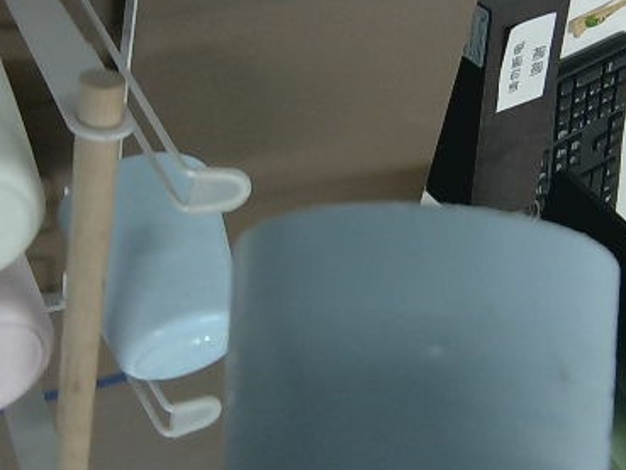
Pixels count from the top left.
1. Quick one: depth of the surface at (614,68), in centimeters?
76.5 cm
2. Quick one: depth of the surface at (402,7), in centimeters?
48.6 cm
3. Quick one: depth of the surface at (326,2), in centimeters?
45.7 cm
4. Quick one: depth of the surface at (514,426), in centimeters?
9.3 cm
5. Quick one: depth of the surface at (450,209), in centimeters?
9.8 cm
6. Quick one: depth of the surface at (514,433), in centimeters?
9.3 cm
